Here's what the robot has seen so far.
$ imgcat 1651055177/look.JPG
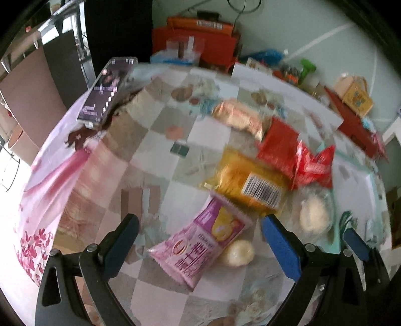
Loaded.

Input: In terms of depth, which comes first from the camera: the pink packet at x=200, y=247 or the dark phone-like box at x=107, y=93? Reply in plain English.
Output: The pink packet sits closer.
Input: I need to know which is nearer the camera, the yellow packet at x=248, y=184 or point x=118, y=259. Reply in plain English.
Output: Point x=118, y=259 is closer.
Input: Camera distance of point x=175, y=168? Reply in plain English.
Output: 20.7 centimeters, roughly.
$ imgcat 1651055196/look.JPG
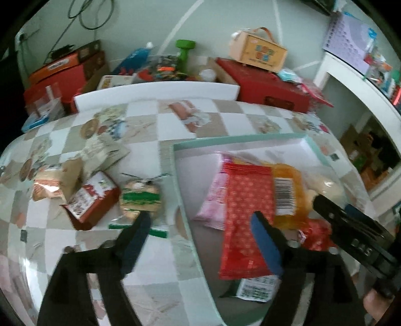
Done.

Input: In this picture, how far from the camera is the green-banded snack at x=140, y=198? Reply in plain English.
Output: That's 16.1 centimeters.
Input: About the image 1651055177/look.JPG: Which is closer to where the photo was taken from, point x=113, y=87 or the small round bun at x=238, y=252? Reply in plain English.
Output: It's the small round bun at x=238, y=252.
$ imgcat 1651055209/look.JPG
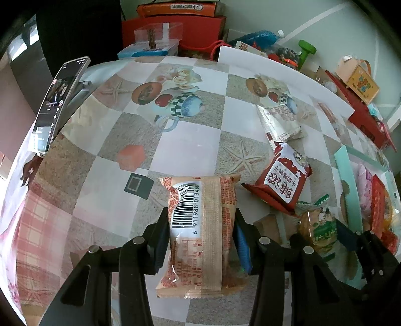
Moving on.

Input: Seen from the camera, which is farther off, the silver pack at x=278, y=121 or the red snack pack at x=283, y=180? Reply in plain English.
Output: The more distant is the silver pack.
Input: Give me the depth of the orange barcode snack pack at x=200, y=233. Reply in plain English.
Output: Somewhere near 8.8 centimeters.
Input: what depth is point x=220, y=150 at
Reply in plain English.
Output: I'd say 15.9 centimeters.
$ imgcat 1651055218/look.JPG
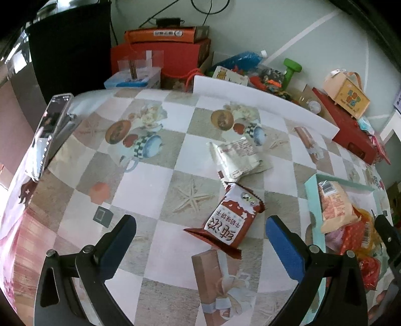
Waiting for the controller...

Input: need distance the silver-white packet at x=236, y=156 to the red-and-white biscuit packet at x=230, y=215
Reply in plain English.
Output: Best guess: 8.1 centimeters.
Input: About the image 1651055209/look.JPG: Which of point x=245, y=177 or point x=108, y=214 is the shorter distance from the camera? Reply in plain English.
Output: That would be point x=108, y=214.
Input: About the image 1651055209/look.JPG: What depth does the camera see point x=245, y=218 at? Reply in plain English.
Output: Roughly 13.1 centimeters from the viewpoint.
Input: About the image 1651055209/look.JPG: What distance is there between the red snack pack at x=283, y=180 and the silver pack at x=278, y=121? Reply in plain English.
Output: roughly 8.6 centimeters
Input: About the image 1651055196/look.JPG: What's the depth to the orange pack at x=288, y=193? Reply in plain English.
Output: Looks like 15.6 centimeters.
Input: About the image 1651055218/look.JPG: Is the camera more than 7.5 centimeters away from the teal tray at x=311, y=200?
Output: yep
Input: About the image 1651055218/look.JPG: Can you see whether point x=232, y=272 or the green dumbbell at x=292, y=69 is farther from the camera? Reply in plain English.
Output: The green dumbbell at x=292, y=69 is deeper.
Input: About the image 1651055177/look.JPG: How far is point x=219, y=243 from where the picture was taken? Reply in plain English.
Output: About 13.9 centimeters from the camera.
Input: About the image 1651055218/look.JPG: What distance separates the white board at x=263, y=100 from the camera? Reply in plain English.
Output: Close to 29.4 centimeters.
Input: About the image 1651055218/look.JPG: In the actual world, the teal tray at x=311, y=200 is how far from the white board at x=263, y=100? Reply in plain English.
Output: That's roughly 23.1 centimeters.
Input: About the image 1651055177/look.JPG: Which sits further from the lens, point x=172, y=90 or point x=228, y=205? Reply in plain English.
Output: Point x=172, y=90 is further away.
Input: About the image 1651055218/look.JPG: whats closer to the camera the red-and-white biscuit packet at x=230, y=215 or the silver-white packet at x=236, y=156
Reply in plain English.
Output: Should be the red-and-white biscuit packet.
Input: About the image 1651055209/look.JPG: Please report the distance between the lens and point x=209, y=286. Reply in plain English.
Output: The depth is 7.3 centimeters.
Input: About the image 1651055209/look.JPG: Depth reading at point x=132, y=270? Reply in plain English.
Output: The camera is 5.3 centimeters from point x=132, y=270.
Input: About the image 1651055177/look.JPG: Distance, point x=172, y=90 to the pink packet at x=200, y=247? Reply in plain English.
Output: Approximately 28.3 centimeters.
